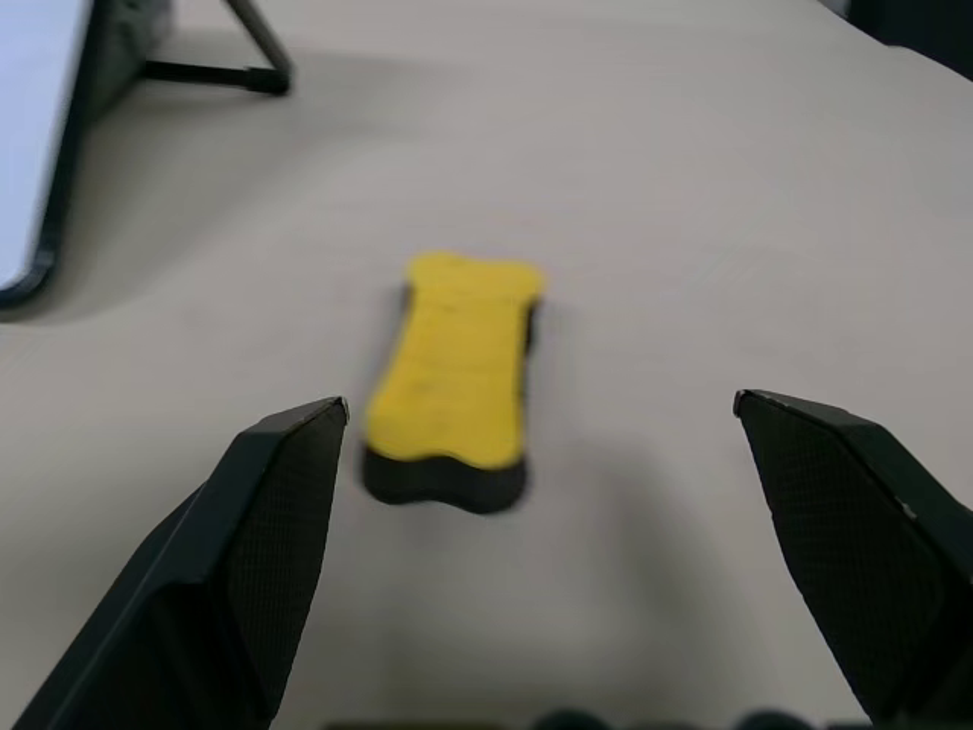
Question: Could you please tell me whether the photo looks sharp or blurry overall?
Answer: Somewhat blurry and soft.

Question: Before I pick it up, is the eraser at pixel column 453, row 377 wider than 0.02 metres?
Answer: Yes.

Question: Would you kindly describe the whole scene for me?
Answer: A yellow and black object that looks like a whiteboard eraser lies on a pale, plain surface between two dark gripper fingers. At the upper left, part of a dark-edged device with a light face can be seen, along with a thin dark stand or leg. Another dark shape is partly visible in the upper right corner.

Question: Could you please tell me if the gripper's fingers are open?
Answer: Yes, the gripper's fingers are spread apart.

